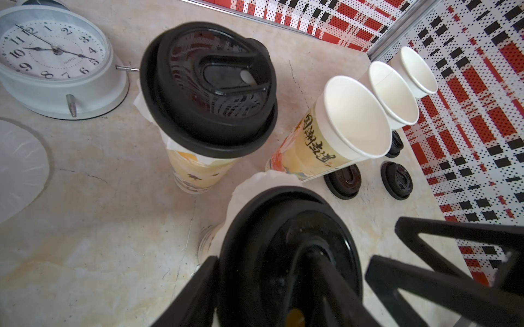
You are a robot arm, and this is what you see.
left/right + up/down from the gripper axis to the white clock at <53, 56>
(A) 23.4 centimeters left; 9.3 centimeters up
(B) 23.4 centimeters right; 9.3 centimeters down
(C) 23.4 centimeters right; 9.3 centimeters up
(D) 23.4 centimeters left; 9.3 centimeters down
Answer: (A)
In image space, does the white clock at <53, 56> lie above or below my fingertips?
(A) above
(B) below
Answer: (A)
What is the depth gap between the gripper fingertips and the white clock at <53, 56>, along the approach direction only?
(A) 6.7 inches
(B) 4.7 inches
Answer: (A)
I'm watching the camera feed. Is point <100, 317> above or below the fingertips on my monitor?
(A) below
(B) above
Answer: (A)
